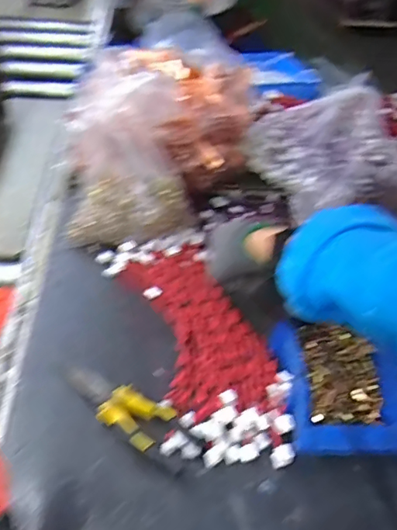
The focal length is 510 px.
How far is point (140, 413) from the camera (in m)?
0.542
